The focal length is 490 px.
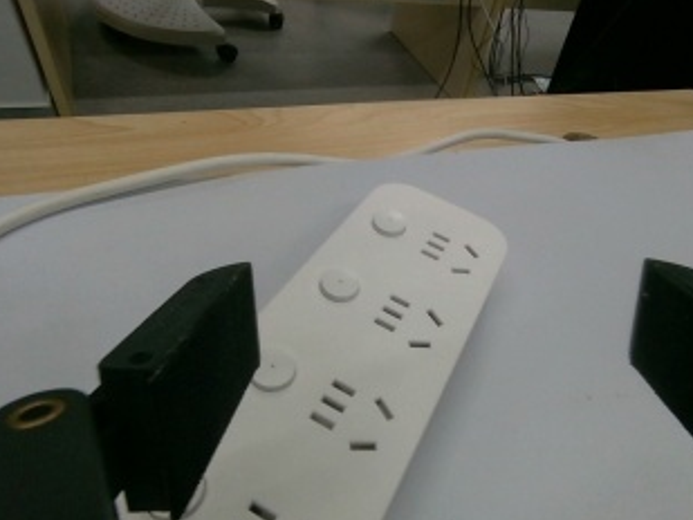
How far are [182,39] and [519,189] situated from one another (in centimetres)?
156.1

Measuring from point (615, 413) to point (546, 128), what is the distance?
270 millimetres

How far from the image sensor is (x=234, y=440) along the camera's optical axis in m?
0.139

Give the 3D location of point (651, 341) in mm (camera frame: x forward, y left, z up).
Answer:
(88, -59, -16)

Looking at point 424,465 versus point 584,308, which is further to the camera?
point 584,308

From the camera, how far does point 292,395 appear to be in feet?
0.494

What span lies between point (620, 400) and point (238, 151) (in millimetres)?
256

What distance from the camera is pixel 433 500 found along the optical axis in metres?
0.163

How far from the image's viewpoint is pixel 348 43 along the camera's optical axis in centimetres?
190.5

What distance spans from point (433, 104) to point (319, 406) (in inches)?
12.21

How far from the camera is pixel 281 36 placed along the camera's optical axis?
1.859 meters

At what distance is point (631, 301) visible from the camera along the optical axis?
0.240 m

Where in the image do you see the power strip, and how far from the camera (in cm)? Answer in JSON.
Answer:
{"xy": [366, 337], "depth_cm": 16.9}

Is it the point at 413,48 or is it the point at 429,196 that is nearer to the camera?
the point at 429,196

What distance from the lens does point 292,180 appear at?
269 mm

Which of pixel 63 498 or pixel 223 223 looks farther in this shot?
pixel 223 223

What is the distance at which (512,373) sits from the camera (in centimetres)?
20.2

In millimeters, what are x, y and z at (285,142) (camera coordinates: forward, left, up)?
(330, 40, 79)
